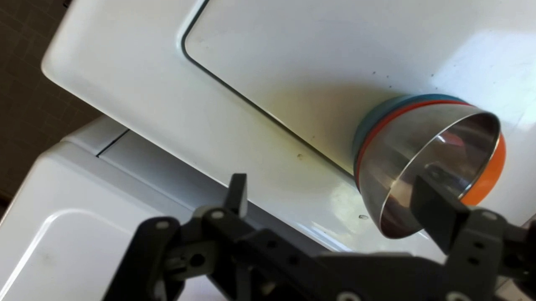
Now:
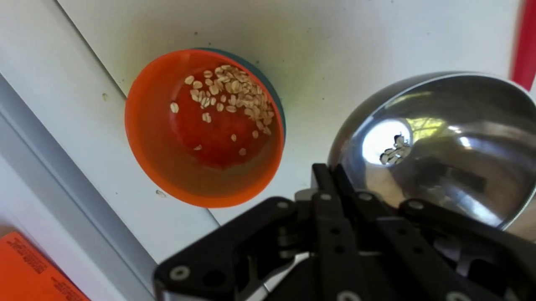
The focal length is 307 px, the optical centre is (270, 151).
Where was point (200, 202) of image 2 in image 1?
hidden
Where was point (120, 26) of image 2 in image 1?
[304, 93]
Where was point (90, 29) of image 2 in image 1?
[277, 106]
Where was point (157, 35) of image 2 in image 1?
[339, 88]
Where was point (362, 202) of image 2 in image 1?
on the gripper
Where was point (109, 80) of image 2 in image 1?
[300, 142]
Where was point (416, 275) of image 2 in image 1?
on the gripper
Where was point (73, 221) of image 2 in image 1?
hidden
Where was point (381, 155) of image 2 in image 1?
out of view
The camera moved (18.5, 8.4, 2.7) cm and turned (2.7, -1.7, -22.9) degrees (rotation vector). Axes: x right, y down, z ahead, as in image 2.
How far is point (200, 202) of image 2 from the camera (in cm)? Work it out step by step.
Same point in image 1: hidden, so can't triangulate
Depth ≈ 23.9 cm
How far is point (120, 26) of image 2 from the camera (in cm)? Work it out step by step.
Same point in image 1: (304, 93)
Lens distortion: small
Corrected for the turn = (304, 93) rotated by (-2.7, 1.7, 22.9) degrees = (330, 127)
Disparity in x = 330 − 120 = 210 px
Pixels from centre = 330 − 270 = 60 px
Depth = (focal length × move right − pixels from centre × move ahead) / disparity = (307 × 18.5 − 60 × 2.7) / 210 = (5679.5 − 162) / 210 = 5517.5 / 210 = 26.3 cm
